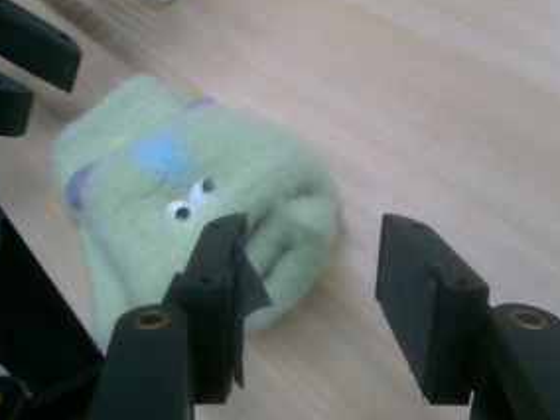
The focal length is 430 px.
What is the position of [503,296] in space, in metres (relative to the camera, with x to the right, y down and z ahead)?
(0.072, 0.028, 0.139)

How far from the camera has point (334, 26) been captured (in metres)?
0.208

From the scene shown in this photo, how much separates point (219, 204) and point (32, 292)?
0.774 feet

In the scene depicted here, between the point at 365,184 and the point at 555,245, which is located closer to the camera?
the point at 555,245

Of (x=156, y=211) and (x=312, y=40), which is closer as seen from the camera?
(x=156, y=211)

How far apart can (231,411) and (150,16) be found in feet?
0.703

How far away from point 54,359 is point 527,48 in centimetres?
30.1

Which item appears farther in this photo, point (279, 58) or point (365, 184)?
point (279, 58)

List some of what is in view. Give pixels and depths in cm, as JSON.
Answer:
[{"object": "toy", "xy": [172, 180], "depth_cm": 11.4}]

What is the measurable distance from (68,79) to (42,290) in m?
0.155

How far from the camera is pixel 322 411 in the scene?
137 mm

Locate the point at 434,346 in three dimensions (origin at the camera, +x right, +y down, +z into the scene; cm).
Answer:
(2.6, 2.3, 7.1)

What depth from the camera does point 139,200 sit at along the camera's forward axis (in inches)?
4.54

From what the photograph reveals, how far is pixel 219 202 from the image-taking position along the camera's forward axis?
0.349 ft

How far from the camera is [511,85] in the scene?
172 millimetres

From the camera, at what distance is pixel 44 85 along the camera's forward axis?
242 millimetres

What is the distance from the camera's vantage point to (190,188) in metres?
0.112

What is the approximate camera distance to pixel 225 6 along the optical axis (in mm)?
233
